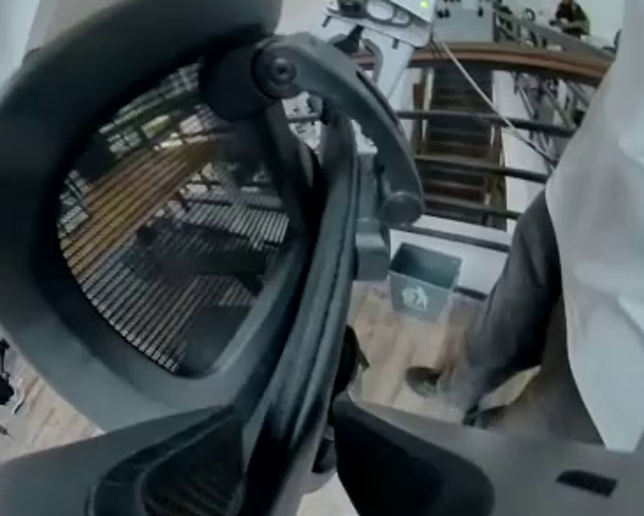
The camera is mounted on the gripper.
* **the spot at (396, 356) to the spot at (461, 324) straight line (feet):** 1.1
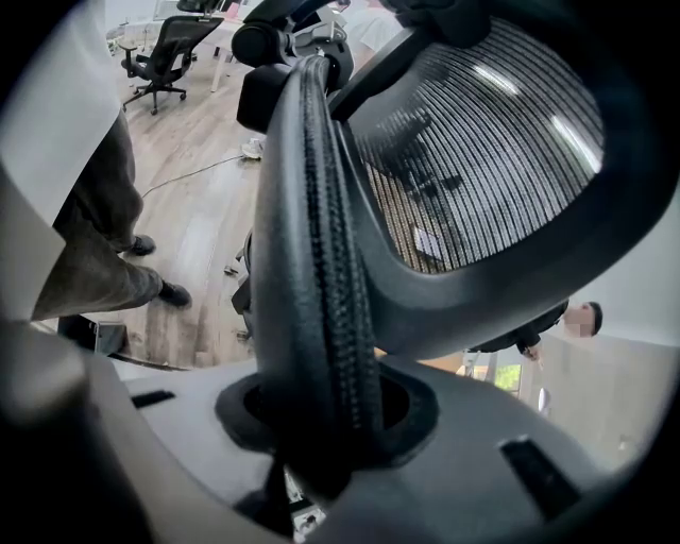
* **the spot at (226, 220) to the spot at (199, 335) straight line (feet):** 2.4
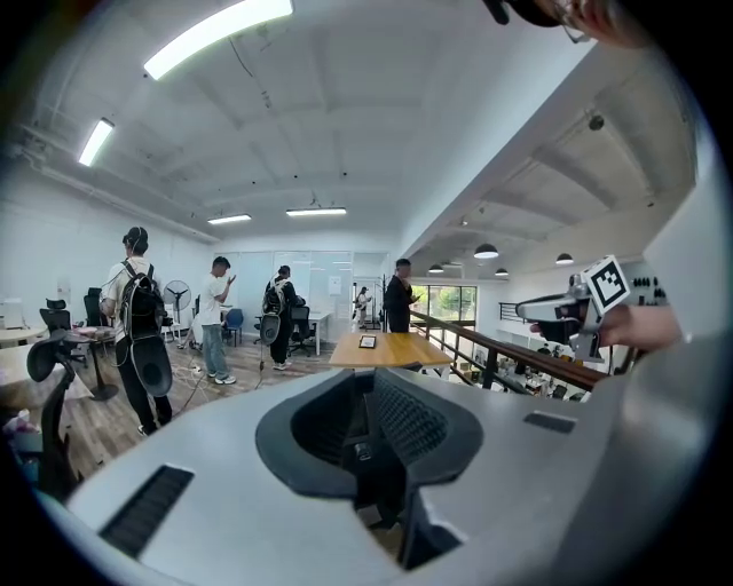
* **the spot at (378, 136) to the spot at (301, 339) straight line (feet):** 12.6
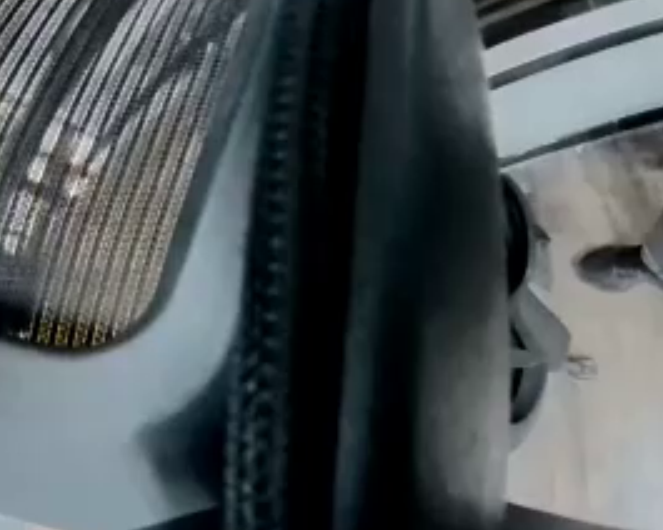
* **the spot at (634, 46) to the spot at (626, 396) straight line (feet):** 2.9
